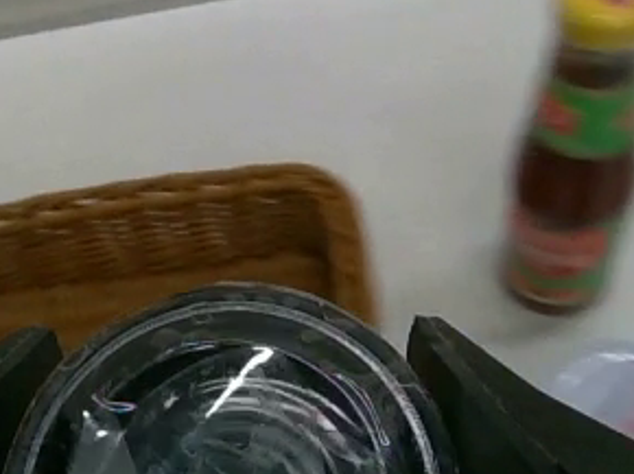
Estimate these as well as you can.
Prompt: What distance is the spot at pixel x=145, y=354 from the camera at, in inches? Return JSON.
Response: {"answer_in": 4.9}

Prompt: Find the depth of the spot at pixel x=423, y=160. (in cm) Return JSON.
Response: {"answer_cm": 47.8}

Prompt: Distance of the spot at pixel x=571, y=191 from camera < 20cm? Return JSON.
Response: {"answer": false}

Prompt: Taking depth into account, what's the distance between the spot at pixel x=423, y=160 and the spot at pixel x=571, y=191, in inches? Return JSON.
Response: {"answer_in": 6.0}

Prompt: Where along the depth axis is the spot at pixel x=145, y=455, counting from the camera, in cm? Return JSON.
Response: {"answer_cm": 11.7}

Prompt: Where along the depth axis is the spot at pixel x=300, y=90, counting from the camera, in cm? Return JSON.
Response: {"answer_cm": 51.6}

